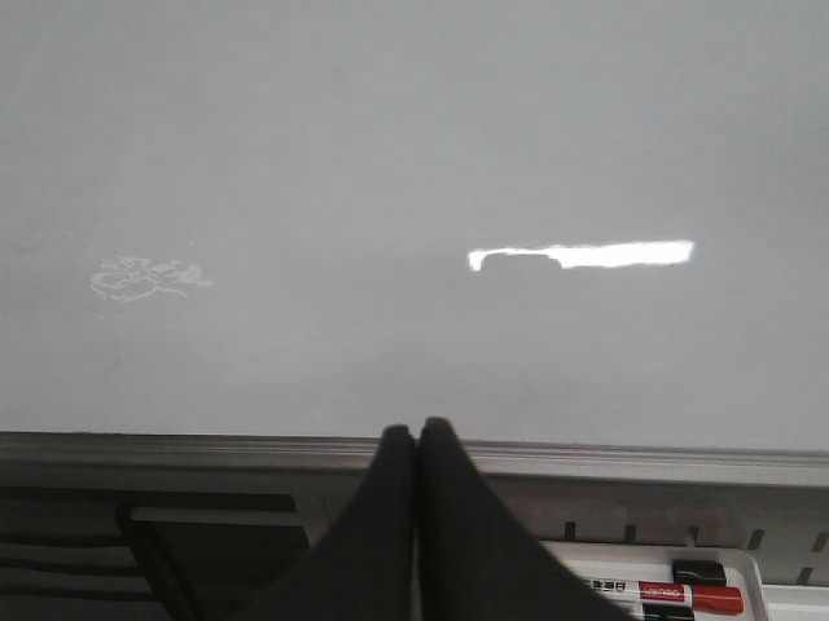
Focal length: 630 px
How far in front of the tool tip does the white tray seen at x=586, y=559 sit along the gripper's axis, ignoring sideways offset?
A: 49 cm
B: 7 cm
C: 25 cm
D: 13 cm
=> C
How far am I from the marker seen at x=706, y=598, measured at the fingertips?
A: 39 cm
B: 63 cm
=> A
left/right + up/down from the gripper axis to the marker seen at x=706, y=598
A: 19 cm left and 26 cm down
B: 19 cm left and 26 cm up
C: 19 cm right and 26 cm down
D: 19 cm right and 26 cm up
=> C
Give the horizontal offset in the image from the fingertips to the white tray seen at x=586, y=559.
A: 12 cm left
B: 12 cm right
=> B
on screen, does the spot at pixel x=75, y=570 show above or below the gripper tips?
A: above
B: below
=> B
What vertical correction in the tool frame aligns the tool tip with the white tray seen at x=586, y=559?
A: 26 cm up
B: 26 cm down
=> B
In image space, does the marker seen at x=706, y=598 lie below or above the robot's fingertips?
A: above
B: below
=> B
